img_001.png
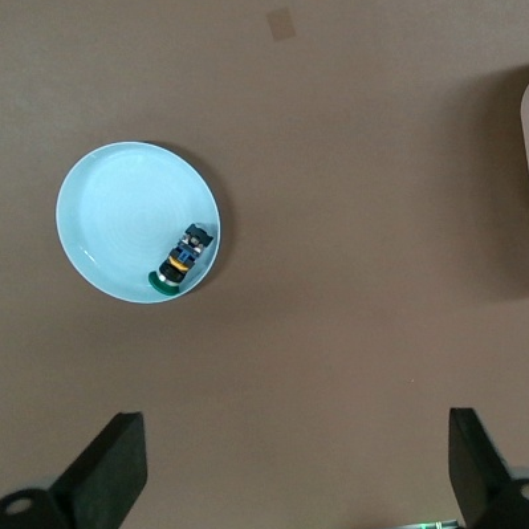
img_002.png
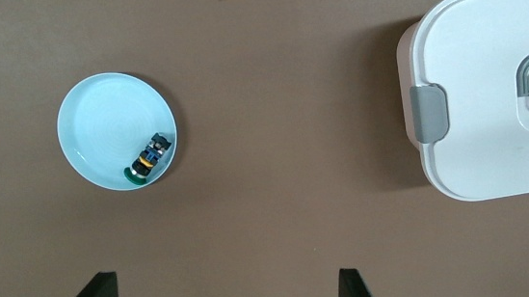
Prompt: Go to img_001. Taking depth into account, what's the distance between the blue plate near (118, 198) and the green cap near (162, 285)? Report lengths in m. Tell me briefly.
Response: approx 0.112 m

